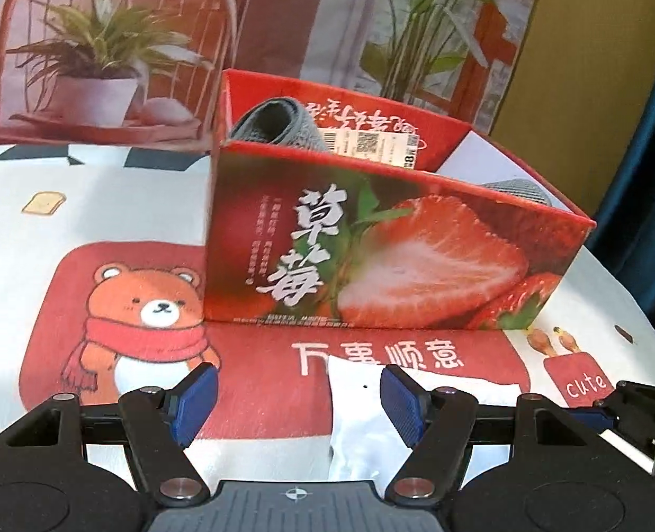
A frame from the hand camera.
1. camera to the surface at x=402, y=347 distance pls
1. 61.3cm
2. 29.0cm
2.
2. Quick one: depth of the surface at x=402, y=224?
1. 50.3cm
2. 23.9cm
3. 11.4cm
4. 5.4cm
2.
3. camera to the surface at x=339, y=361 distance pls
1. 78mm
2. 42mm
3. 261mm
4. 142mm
3.
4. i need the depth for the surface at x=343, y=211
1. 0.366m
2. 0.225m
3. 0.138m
2.
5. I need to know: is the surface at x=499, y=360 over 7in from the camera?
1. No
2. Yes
2.
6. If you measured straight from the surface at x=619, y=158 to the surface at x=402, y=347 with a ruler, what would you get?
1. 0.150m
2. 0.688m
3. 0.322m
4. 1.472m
2.
